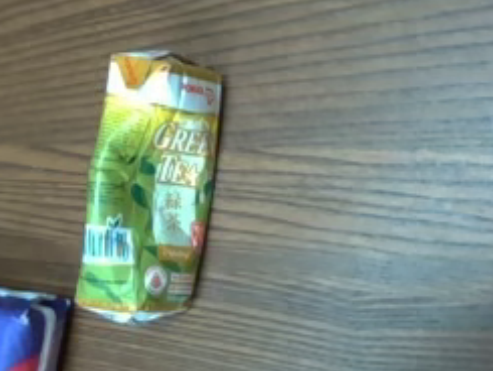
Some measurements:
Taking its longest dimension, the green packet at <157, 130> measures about 134 mm.
